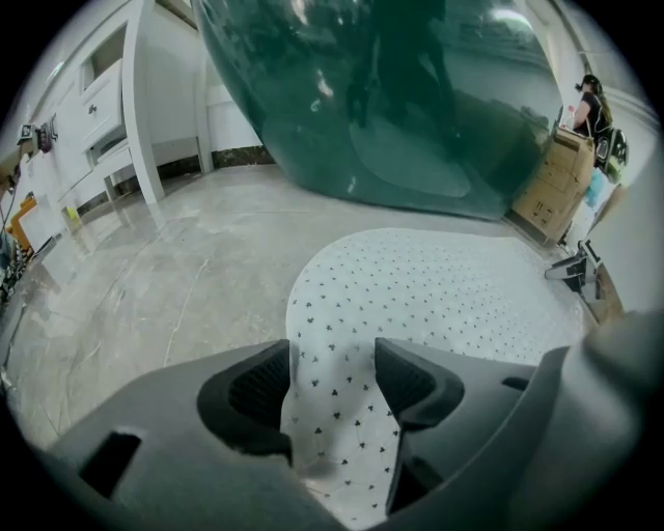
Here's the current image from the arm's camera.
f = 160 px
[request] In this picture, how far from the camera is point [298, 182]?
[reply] approx. 13.4 inches
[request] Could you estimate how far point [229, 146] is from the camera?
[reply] approx. 22.6 inches
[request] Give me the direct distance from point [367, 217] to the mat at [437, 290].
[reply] approx. 7.1 inches
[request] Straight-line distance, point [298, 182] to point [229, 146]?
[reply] approx. 24.3 inches
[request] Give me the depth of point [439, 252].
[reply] approx. 8.4 inches
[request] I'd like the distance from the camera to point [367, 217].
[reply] approx. 11.0 inches
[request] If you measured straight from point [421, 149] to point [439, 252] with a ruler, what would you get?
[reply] approx. 7.0 inches
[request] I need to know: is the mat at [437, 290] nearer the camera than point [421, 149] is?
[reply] yes
